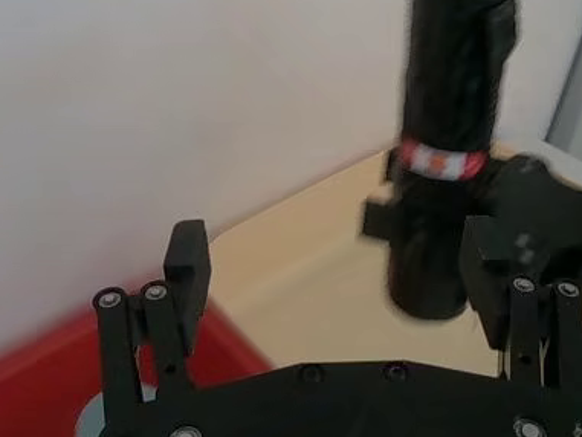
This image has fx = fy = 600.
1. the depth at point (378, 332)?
That's 56.7 centimetres.
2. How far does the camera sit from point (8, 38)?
I'd estimate 32.1 centimetres.
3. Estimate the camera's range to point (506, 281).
Maybe 15.3 centimetres.
